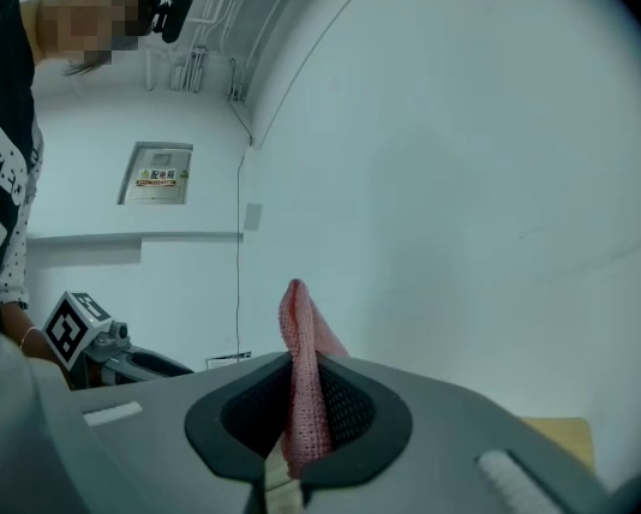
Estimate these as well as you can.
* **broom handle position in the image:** no broom handle in view
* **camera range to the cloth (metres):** 0.085
